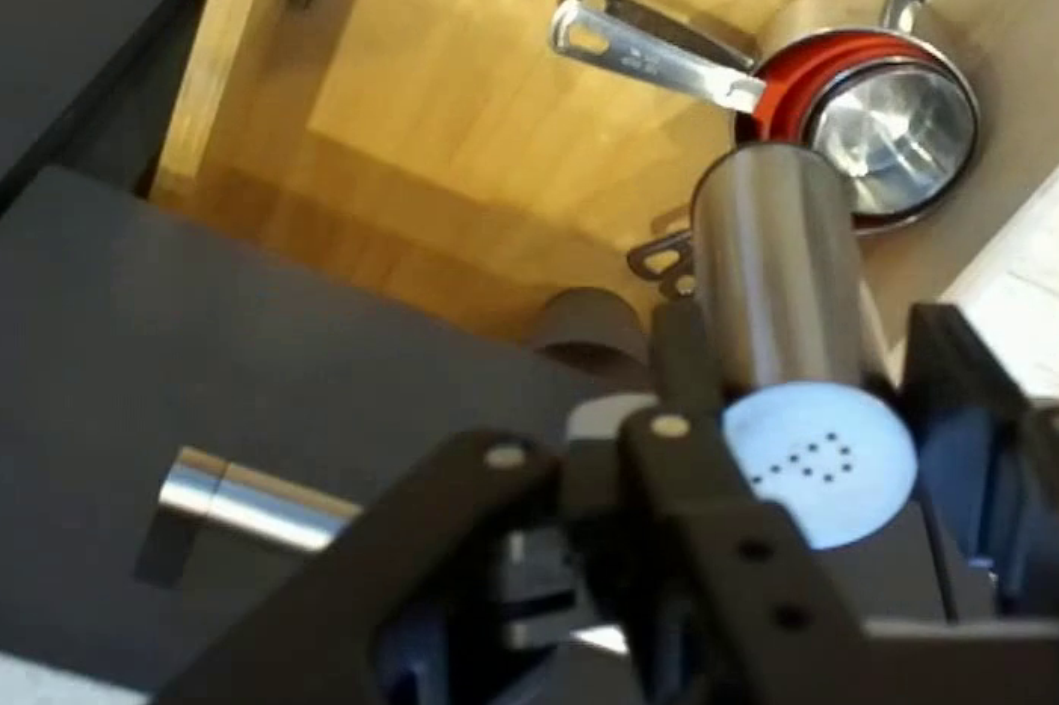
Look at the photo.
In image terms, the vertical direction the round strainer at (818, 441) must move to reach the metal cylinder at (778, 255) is up.
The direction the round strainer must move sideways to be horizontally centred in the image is left.
